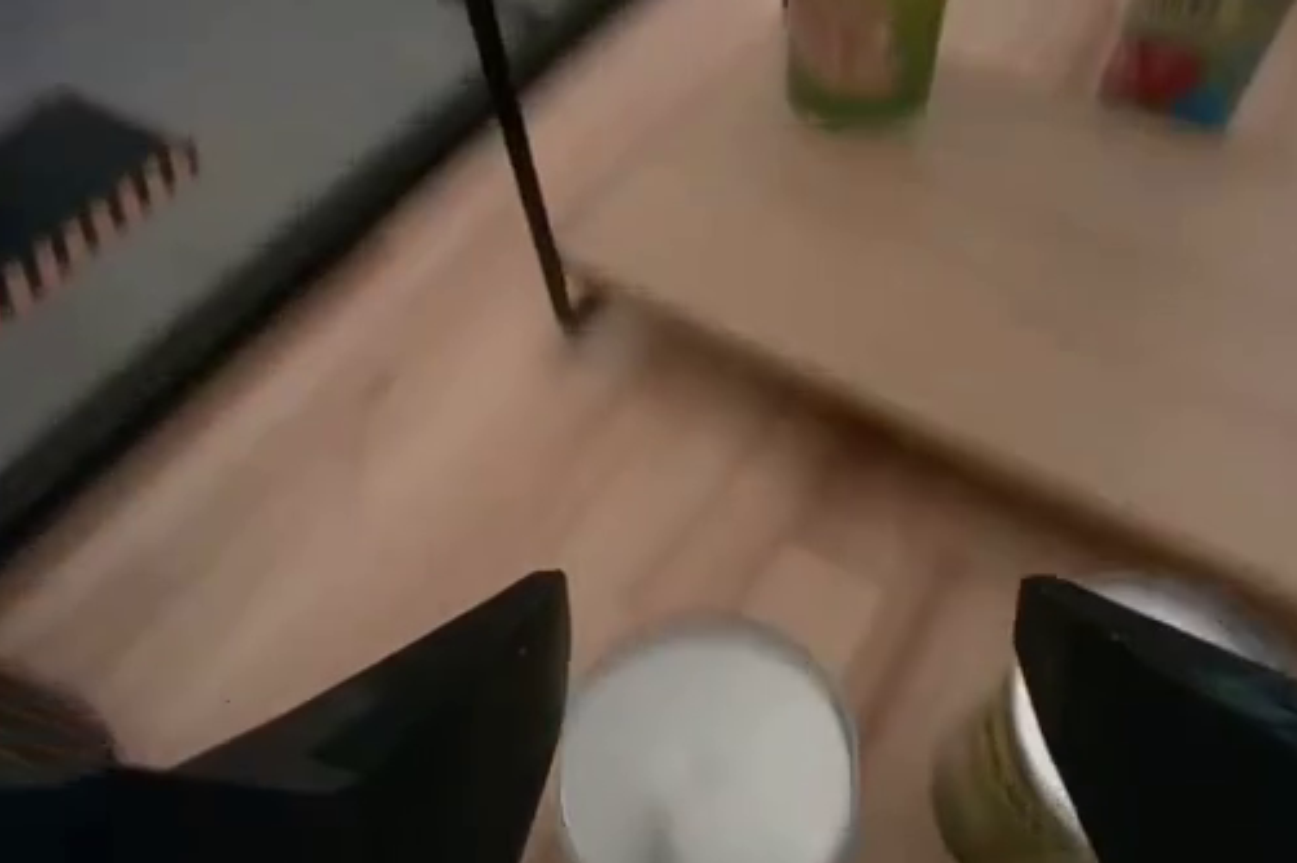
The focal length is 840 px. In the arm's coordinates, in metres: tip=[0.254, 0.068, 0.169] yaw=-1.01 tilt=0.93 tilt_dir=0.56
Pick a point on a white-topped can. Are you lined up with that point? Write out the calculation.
White-topped can: at (693, 791)
Going straight down, the gripper lands at: (783, 775)
Offset right in the image ≈ -0.019 m
Offset up in the image ≈ -0.004 m
Image right, in the arm's axes = (cos(yaw), sin(yaw)) = (cos(-1.01), sin(-1.01)) = (0.532, -0.847)
Image up, in the arm's axes = (-sin(yaw), cos(yaw)) = (0.847, 0.532)
Move = offset right * image right + offset up * image up = -0.019 * (0.532, -0.847) + (-0.004) * (0.847, 0.532) = (-0.013, 0.014) m
Target = tip + move = (0.254, 0.068) + (-0.013, 0.014) = (0.241, 0.082) m
Length of the move = sqrt((-0.013)^2 + 0.014^2) = 0.019 m
Lined up (within 0.02 m)? 0.019 < 0.02, so yes
